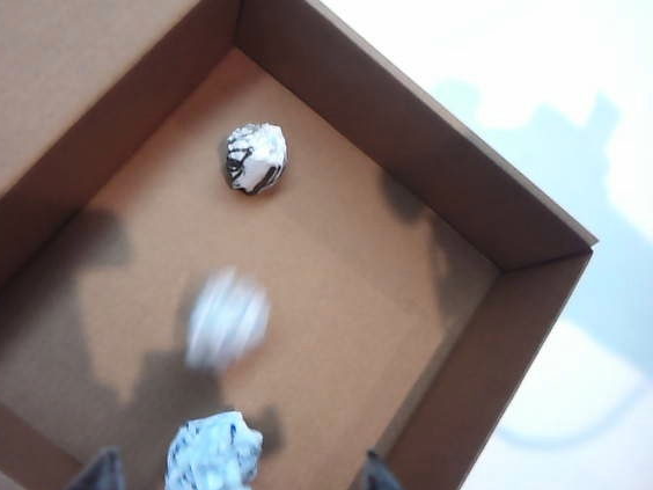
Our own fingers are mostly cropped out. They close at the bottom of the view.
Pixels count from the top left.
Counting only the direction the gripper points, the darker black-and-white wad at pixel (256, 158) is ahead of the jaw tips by 16 cm.
